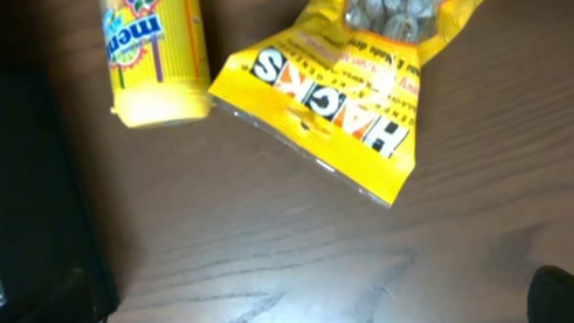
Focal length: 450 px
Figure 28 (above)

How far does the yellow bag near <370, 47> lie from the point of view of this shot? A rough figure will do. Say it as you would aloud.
Twenty-one centimetres
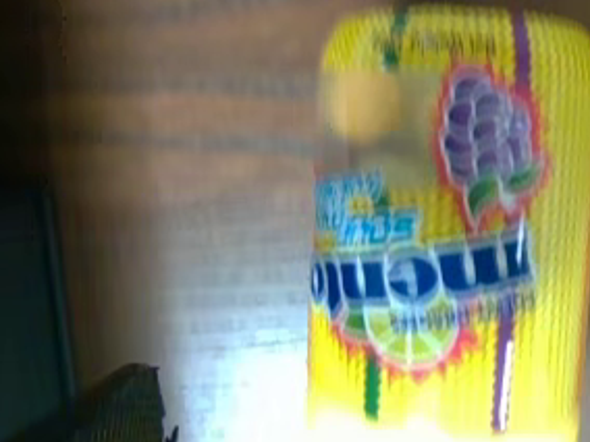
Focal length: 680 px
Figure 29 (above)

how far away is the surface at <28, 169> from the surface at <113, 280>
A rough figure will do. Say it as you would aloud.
Four centimetres
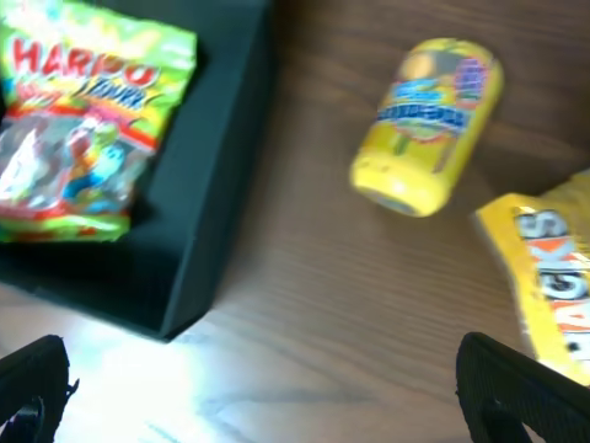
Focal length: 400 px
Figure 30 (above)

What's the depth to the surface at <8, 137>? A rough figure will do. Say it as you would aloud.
Twenty-six centimetres
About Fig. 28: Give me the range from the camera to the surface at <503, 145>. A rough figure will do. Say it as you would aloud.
Twenty-five centimetres
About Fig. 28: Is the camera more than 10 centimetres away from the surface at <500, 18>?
Yes
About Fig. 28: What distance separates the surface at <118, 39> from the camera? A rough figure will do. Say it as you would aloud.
Twenty-four centimetres
